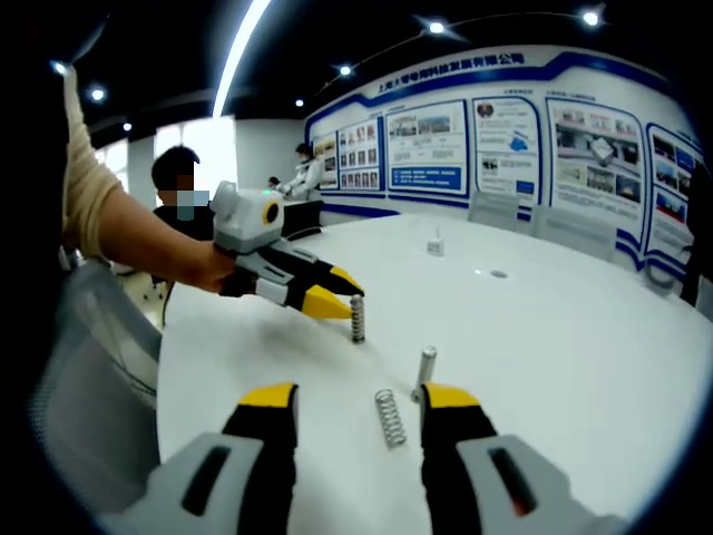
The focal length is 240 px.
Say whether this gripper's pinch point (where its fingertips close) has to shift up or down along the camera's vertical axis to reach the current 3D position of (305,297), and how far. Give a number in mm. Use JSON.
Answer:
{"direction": "up", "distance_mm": 41}

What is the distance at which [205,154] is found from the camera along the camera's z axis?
3241mm

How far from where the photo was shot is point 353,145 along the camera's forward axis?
3.221m

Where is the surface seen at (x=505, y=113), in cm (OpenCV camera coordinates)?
(129.7, -145.2, 141.8)

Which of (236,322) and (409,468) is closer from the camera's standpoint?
(409,468)

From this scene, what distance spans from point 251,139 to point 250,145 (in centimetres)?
12.4

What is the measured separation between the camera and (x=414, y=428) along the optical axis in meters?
0.155

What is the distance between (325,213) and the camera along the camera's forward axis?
445.3cm

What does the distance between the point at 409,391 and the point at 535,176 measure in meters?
2.126

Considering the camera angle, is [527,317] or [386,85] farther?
[386,85]

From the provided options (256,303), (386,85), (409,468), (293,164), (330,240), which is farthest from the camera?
(293,164)

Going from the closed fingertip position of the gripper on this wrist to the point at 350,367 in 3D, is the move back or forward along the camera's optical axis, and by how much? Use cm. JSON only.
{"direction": "forward", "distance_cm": 10.1}

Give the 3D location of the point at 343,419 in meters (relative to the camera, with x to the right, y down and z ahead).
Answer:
(-0.014, 0.119, 0.167)

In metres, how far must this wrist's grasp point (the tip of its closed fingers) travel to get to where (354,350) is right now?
0.128

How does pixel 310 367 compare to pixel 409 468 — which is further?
pixel 310 367

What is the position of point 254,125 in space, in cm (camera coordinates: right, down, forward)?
(-212.4, -301.2, 365.8)

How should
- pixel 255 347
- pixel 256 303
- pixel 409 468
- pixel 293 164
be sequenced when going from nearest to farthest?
pixel 409 468, pixel 255 347, pixel 256 303, pixel 293 164

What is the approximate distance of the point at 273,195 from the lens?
23.3cm

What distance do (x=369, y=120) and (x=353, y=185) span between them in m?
1.068

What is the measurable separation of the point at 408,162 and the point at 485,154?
1004 millimetres

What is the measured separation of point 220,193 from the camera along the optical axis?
0.194 metres

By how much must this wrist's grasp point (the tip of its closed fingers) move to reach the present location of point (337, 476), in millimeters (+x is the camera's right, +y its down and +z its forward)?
(-20, 78, -8)

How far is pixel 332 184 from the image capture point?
396.6cm

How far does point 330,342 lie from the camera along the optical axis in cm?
26.6

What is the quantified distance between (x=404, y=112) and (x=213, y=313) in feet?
9.615

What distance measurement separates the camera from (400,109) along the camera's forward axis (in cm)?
233.4

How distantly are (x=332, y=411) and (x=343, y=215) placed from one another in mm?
3994
